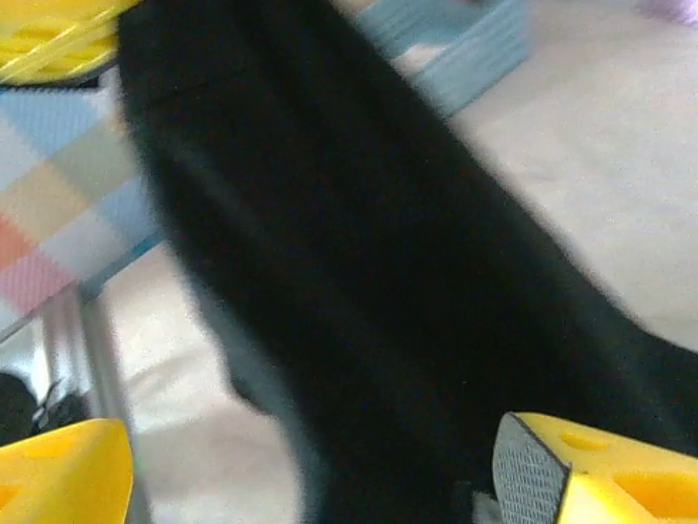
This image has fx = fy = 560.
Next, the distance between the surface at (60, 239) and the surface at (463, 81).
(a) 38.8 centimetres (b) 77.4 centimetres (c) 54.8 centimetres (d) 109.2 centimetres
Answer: (c)
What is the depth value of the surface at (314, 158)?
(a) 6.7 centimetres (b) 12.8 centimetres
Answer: (b)
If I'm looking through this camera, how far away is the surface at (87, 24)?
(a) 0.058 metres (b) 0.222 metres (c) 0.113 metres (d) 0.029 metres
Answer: (c)
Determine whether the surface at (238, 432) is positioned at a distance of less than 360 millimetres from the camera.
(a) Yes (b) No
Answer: (b)
